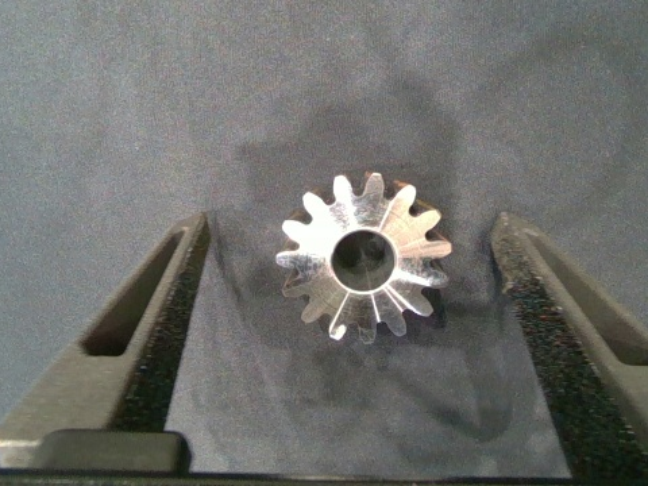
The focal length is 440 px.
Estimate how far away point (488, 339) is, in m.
0.134
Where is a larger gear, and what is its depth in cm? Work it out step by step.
Pixel: (362, 257)
Endpoints: (346, 178), (379, 322)
Size in the image = √((379 − 346)² + (322 − 178)²) = 148 px
Actual size ≈ 3.7 cm
Distance = focal length × actual size / size in the image = 440 × 3.7 / 148 = 11.0 cm
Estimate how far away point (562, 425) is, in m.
0.085
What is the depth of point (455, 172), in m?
0.125
